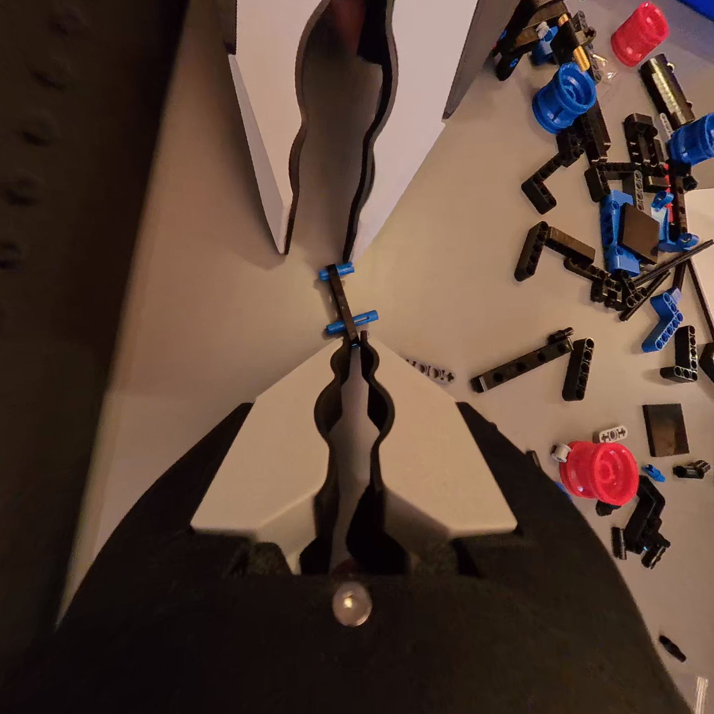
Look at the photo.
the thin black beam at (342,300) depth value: 15.3 centimeters
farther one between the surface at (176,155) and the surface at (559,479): the surface at (559,479)
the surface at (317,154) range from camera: 17.0 centimeters
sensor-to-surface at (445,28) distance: 10.8 centimeters
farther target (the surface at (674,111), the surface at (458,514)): the surface at (674,111)
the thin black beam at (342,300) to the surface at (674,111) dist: 32.0 centimeters
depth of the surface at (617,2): 28.2 centimeters
